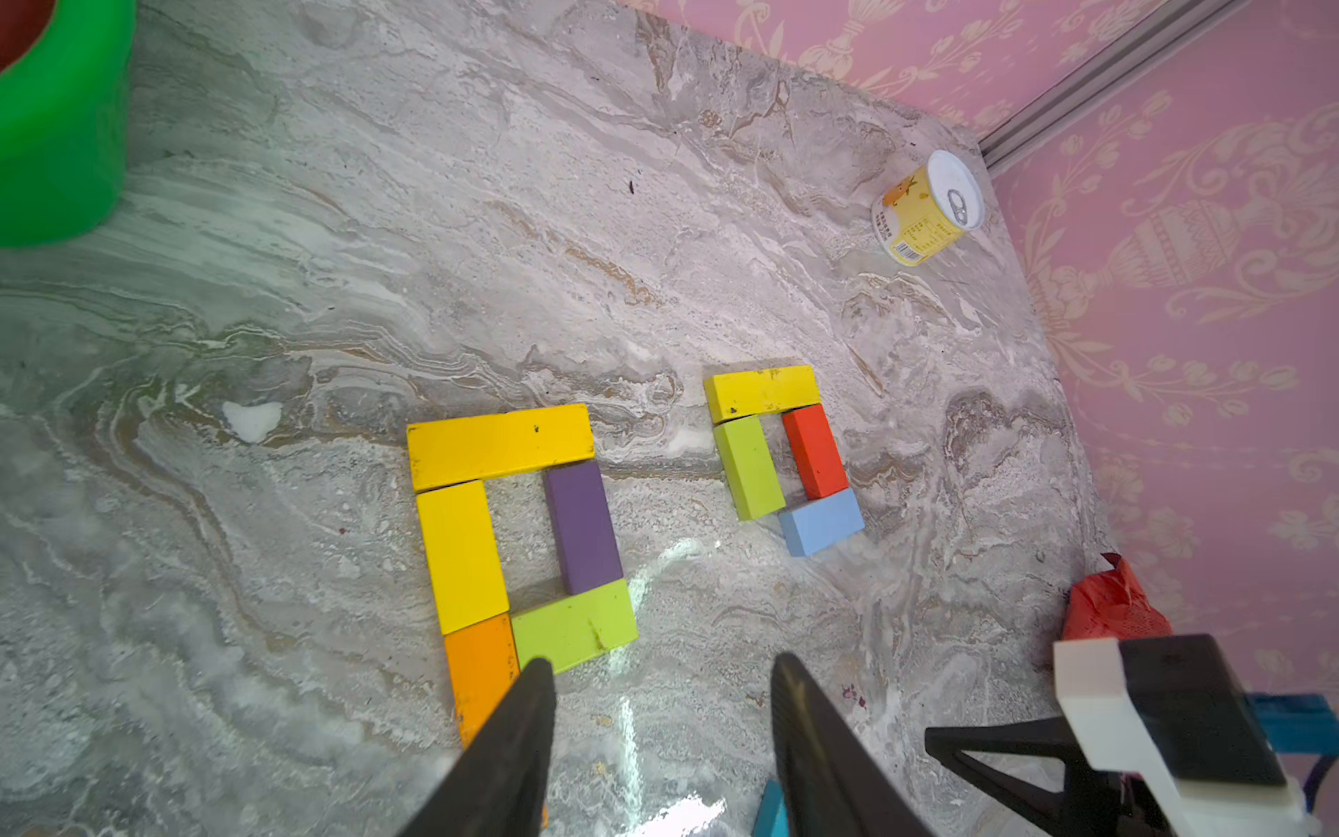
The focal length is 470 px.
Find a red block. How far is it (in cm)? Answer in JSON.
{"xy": [806, 423], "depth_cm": 33.4}
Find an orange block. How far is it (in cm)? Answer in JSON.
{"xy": [481, 646], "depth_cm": 21.4}
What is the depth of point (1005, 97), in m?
0.566
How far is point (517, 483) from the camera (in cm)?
25.2
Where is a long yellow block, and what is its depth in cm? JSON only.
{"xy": [527, 440], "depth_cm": 24.6}
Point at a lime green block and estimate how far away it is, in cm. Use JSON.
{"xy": [583, 626], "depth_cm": 23.5}
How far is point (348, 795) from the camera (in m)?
0.192
